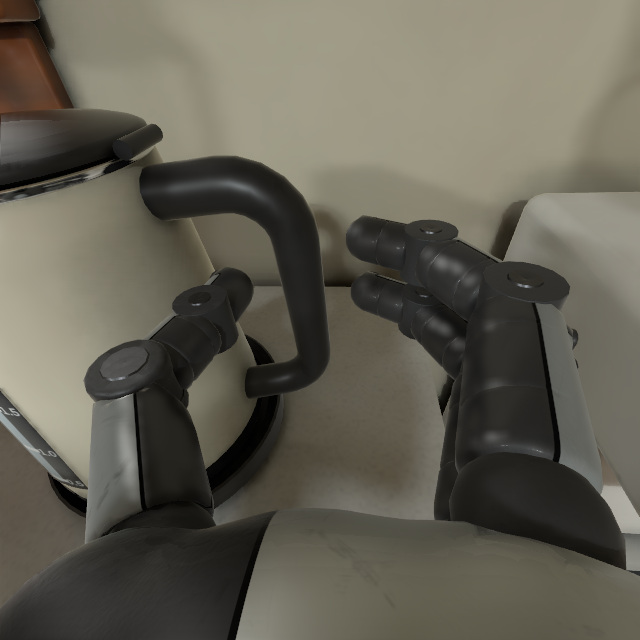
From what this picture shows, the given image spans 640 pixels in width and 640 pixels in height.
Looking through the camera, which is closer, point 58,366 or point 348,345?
point 58,366

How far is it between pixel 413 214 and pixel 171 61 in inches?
10.64

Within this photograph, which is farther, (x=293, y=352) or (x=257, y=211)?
(x=293, y=352)

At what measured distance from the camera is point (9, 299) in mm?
116

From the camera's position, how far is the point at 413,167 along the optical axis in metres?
0.33

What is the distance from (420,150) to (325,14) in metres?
0.14

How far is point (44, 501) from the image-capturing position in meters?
0.23

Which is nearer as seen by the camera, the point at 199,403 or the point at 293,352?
the point at 199,403

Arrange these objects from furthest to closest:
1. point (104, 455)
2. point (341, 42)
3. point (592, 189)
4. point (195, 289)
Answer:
point (592, 189)
point (341, 42)
point (195, 289)
point (104, 455)

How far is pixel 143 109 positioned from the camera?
0.31 meters

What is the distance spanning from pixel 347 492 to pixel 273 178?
20.9 cm

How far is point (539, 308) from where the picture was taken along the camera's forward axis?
6.5 centimetres

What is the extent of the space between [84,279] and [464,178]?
1.118 ft

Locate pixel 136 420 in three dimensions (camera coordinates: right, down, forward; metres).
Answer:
(-0.042, 0.023, 0.074)

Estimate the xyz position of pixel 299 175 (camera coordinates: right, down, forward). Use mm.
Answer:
(-22, -153, 338)

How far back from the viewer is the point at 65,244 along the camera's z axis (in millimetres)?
117

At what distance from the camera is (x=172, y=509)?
2.39 inches

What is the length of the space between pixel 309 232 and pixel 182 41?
0.846 feet

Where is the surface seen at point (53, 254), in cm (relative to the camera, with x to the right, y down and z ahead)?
(-9.6, -2.4, 11.6)

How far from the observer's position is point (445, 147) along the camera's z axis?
31.1 cm

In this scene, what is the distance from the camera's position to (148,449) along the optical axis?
68mm

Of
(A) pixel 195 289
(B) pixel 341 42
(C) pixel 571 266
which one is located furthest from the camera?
(B) pixel 341 42

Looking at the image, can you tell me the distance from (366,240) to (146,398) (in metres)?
0.08
